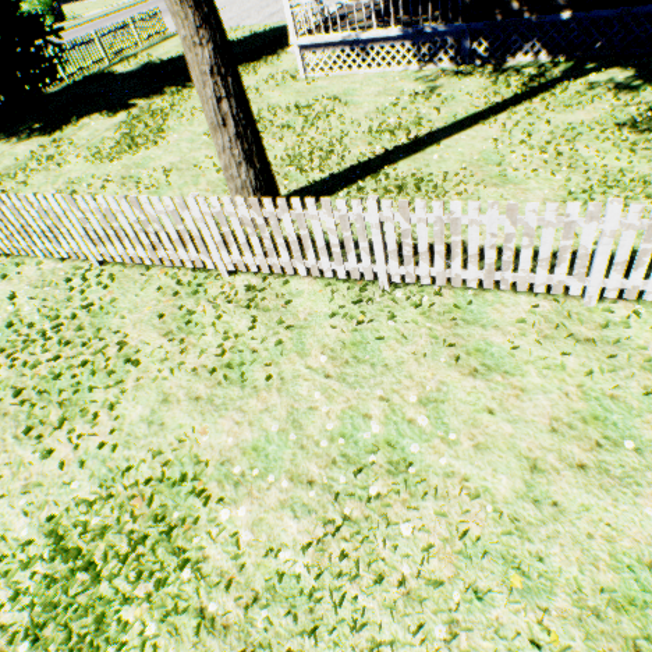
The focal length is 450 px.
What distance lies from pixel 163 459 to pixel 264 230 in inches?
116

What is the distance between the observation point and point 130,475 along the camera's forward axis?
15.8ft

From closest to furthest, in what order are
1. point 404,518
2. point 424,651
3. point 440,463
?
point 424,651 → point 404,518 → point 440,463

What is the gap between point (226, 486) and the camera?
4506 millimetres

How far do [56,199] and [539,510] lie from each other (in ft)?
24.4

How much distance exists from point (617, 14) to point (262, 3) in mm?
22773

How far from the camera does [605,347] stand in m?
4.65

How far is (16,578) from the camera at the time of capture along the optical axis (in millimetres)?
4345

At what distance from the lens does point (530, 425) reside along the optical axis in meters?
4.25

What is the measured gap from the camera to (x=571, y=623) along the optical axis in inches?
127

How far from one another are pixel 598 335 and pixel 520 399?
1.27m

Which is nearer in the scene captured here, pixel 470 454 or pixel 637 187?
pixel 470 454

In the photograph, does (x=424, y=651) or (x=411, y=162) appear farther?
(x=411, y=162)

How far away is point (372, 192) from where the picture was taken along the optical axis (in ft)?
25.5

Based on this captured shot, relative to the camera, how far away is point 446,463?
165 inches

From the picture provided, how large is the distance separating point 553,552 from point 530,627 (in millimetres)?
571

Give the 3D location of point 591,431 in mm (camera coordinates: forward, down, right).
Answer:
(4083, 968, 2478)

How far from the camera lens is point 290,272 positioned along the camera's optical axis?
6319mm

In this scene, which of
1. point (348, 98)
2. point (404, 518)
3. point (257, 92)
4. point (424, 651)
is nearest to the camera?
point (424, 651)

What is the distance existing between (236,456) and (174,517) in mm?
735

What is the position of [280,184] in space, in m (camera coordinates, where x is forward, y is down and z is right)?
(8.69, -2.82, -0.88)

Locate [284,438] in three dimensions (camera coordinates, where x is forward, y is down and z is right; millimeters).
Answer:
(4736, 1129, -404)
